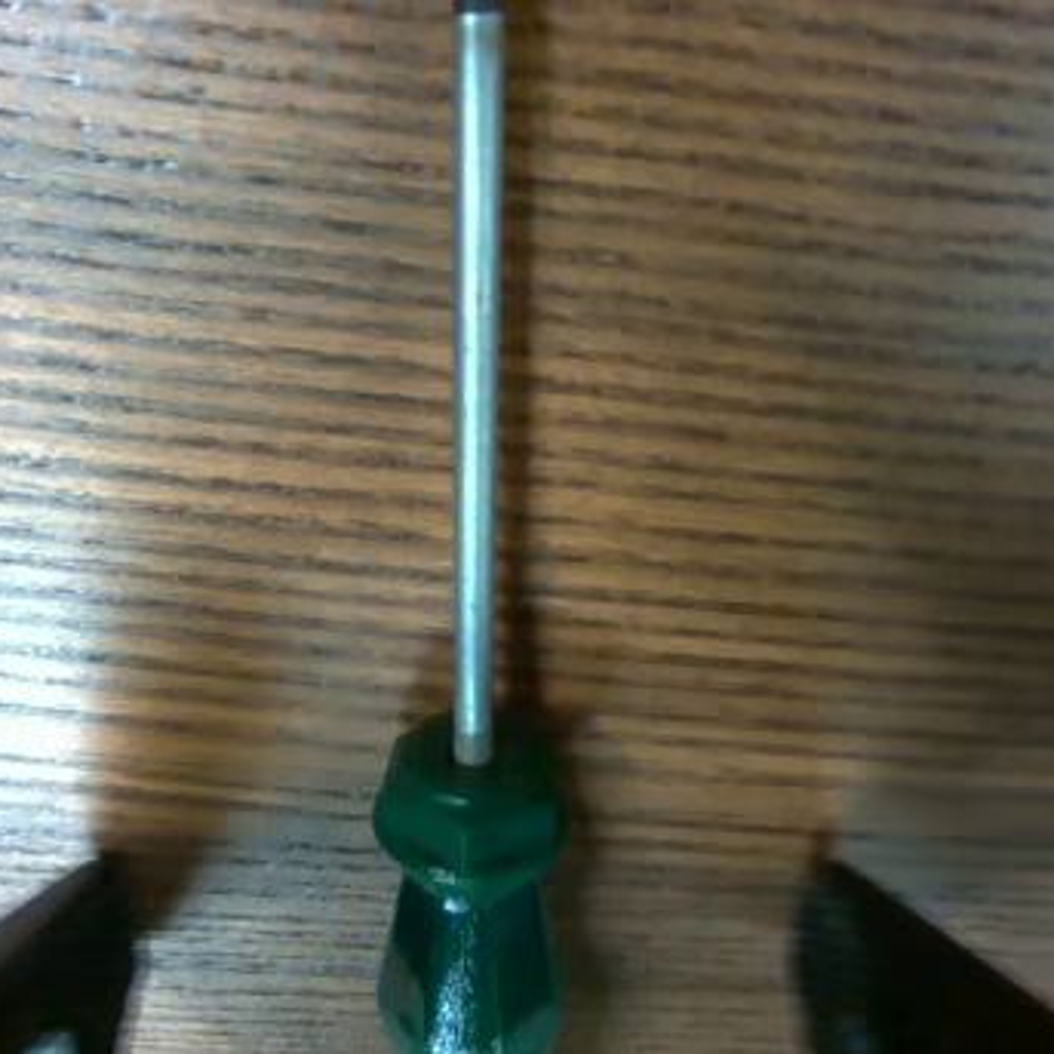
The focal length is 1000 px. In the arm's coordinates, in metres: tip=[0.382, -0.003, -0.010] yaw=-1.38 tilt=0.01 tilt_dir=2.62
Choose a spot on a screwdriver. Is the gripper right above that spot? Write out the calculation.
Screwdriver: at (468, 818)
Where the gripper would land: (467, 908)
Offset right in the image ≈ 0.000 m
Offset up in the image ≈ 0.021 m
Image right, in the arm's axes = (cos(yaw), sin(yaw)) = (cos(-1.38), sin(-1.38)) = (0.190, -0.982)
Image up, in the arm's axes = (-sin(yaw), cos(yaw)) = (0.982, 0.190)
Move = offset right × image right + offset up × image up = 0.000 × (0.190, -0.982) + 0.021 × (0.982, 0.190) = (0.021, 0.004) m
New position = tip + move = (0.382, -0.003) + (0.021, 0.004) = (0.403, 0.001) m
Length of the move = √(0.021² + 0.004²) = 0.021 m
Lined up (within 0.02 m)? 0.021 ≥ 0.02, so no
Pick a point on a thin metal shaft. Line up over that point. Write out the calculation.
Thin metal shaft: at (477, 124)
Where the gripper would land: (467, 908)
Offset right in the image ≈ 0.000 m
Offset up in the image ≈ 0.068 m
Image right, in the arm's axes = (cos(yaw), sin(yaw)) = (cos(-1.38), sin(-1.38)) = (0.190, -0.982)
Image up, in the arm's axes = (-sin(yaw), cos(yaw)) = (0.982, 0.190)
Move = offset right × image right + offset up × image up = 0.000 × (0.190, -0.982) + 0.068 × (0.982, 0.190) = (0.067, 0.013) m
New position = tip + move = (0.382, -0.003) + (0.067, 0.013) = (0.449, 0.010) m
Length of the move = √(0.067² + 0.013²) = 0.068 m
Already lined up (within 0.02 m)? 0.068 ≥ 0.02, so no
